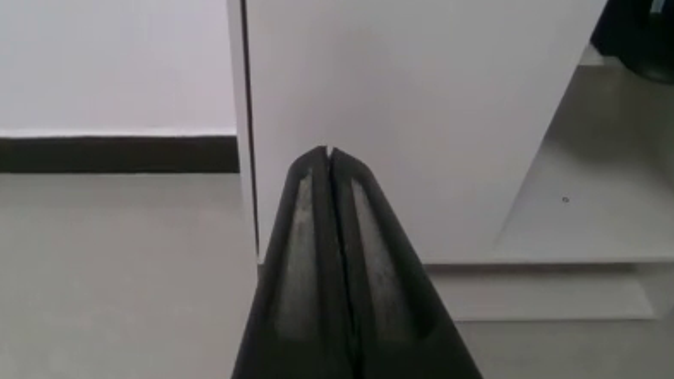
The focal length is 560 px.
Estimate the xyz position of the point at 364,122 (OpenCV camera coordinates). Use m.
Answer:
(0.016, -0.044, 0.370)

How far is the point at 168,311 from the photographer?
564mm

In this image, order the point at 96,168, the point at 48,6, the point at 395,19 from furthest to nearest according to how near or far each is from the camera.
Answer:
the point at 96,168, the point at 48,6, the point at 395,19

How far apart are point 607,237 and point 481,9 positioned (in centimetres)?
30.0

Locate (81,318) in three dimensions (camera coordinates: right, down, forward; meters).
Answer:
(-0.265, 0.133, 0.549)

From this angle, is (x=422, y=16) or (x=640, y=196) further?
(x=640, y=196)

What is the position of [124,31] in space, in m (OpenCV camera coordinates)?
(-0.215, -0.159, 0.540)

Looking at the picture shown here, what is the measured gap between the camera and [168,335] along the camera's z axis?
549 millimetres

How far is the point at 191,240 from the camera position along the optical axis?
617mm

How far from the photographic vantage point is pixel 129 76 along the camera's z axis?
57.7 cm

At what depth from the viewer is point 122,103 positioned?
23.64 inches

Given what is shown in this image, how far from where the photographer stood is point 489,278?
1.990 ft

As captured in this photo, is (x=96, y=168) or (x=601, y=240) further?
(x=96, y=168)

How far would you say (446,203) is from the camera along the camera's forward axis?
0.44 metres

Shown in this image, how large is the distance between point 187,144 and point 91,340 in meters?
0.24

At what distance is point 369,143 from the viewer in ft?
1.26

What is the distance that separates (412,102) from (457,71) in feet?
0.11

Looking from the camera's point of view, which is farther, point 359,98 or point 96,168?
point 96,168

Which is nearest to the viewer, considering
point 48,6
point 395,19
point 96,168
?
point 395,19

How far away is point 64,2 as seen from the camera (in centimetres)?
51.2

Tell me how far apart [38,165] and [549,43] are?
56.9 centimetres

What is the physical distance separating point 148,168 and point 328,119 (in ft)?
1.21

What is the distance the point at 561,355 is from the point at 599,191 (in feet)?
0.56
